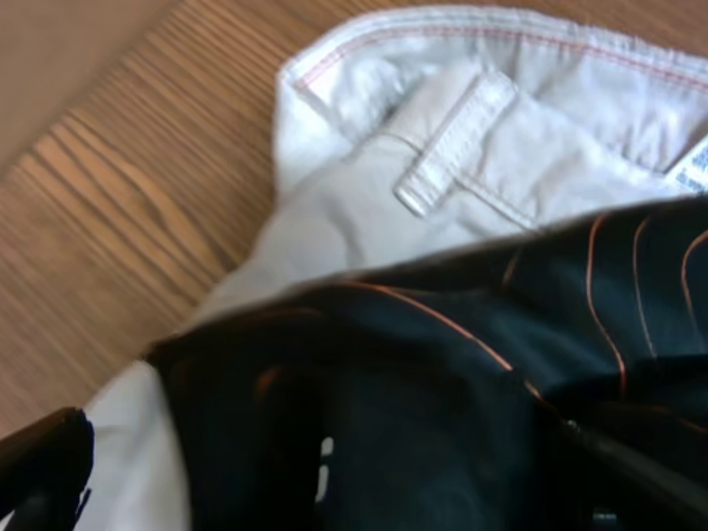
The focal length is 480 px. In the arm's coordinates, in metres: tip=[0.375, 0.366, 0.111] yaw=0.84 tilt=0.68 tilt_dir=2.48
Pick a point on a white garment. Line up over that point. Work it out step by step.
White garment: at (480, 123)
Spot straight below the gripper: (335, 402)
Offset right in the image ≈ 0.047 m
Offset up in the image ≈ 0.087 m
Image right, in the arm's axes = (cos(yaw), sin(yaw)) = (cos(0.84), sin(0.84)) = (0.667, 0.745)
Image up, in the arm's axes = (-sin(yaw), cos(yaw)) = (-0.745, 0.667)
Move = offset right × image right + offset up × image up = 0.047 × (0.667, 0.745) + 0.087 × (-0.745, 0.667) = (-0.033, 0.093) m
Goal = tip + move = (0.375, 0.366) + (-0.033, 0.093) = (0.342, 0.459) m
Length of the move = √((-0.033)² + 0.093²) = 0.099 m
Lined up to begin with (within 0.02 m)? 0.099 ≥ 0.02, so no
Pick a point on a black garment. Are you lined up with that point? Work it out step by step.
Black garment: at (608, 325)
Spot straight below the gripper: (335, 402)
Offset right in the image ≈ 0.073 m
Offset up in the image ≈ 0.024 m
Image right, in the arm's axes = (cos(yaw), sin(yaw)) = (cos(0.84), sin(0.84)) = (0.667, 0.745)
Image up, in the arm's axes = (-sin(yaw), cos(yaw)) = (-0.745, 0.667)
Move = offset right × image right + offset up × image up = 0.073 × (0.667, 0.745) + 0.024 × (-0.745, 0.667) = (0.031, 0.070) m
Goal = tip + move = (0.375, 0.366) + (0.031, 0.070) = (0.406, 0.436) m
Length of the move = √(0.031² + 0.070²) = 0.077 m
Lined up (within 0.02 m)? 0.077 ≥ 0.02, so no
